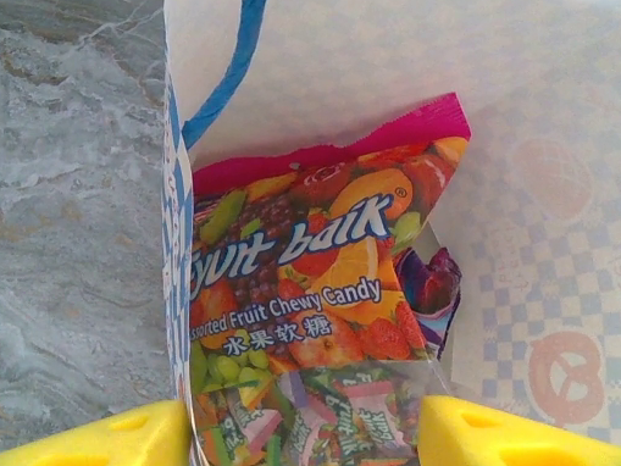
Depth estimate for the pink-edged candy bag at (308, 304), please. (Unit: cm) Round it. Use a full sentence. Measured from the camera, the pink-edged candy bag at (308, 304) is 24cm away.
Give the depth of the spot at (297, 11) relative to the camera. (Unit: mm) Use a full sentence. The distance from the camera to the spot at (297, 11) is 197mm.
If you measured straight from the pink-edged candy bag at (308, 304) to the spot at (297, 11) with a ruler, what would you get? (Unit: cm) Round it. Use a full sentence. The pink-edged candy bag at (308, 304) and the spot at (297, 11) are 13cm apart.
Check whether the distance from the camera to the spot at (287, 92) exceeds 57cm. No
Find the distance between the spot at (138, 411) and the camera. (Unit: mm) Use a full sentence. Measured from the camera, the spot at (138, 411) is 82mm away.
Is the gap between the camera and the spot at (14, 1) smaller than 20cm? No
